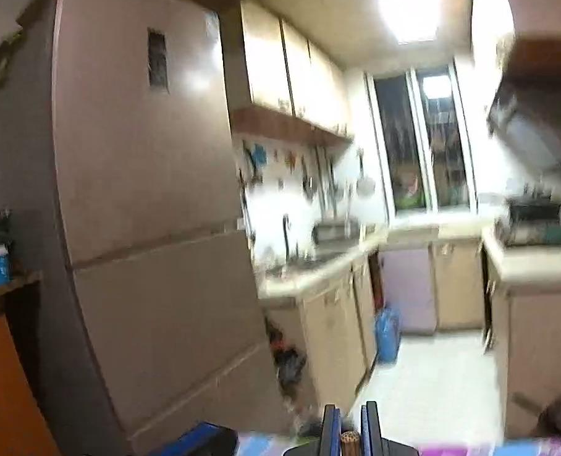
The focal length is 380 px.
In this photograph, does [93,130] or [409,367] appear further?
[409,367]

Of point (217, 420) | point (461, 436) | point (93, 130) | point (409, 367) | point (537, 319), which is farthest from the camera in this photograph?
point (409, 367)

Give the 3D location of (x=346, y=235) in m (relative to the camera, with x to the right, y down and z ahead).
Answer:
(0.516, 0.052, 2.953)

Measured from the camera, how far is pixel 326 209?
10.967 ft

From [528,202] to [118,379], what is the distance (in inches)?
73.52

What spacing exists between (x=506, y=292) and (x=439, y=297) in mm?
1545

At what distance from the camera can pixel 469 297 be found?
2.49 m

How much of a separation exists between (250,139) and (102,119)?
1766mm

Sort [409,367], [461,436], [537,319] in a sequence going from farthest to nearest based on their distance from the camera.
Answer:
[409,367] > [461,436] > [537,319]

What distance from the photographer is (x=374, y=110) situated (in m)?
3.19

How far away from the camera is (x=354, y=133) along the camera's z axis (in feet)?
10.61

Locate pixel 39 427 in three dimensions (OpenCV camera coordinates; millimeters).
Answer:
(-609, 419, 689)

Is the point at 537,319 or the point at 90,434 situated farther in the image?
the point at 537,319

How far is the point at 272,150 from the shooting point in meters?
2.72

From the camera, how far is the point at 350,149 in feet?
10.69

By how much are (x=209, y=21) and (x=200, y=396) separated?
106.9 centimetres

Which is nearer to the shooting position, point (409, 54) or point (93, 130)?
point (93, 130)

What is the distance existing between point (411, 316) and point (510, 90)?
1833 millimetres

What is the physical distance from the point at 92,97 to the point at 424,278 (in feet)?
8.21

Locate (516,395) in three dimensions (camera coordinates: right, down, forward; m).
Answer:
(0.904, 0.614, 1.151)

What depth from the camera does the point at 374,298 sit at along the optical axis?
275.8cm

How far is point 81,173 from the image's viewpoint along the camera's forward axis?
684mm

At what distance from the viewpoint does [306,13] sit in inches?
83.88
